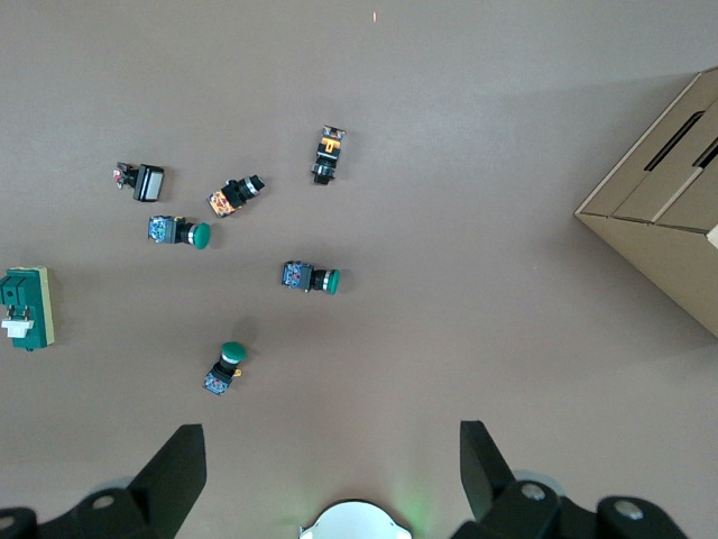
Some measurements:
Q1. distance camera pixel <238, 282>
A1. Somewhere near 0.649 m.

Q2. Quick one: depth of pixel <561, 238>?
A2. Looks like 0.625 m.

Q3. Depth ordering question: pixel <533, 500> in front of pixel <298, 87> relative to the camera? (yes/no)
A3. Yes

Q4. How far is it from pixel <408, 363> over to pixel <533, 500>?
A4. Close to 0.577 m.

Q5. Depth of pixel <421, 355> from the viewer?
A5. Maybe 0.667 m.

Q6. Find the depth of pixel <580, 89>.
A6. Close to 0.583 m.

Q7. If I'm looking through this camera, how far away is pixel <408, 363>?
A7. Its depth is about 0.670 m.

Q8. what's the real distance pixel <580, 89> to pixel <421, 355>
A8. approx 0.436 m

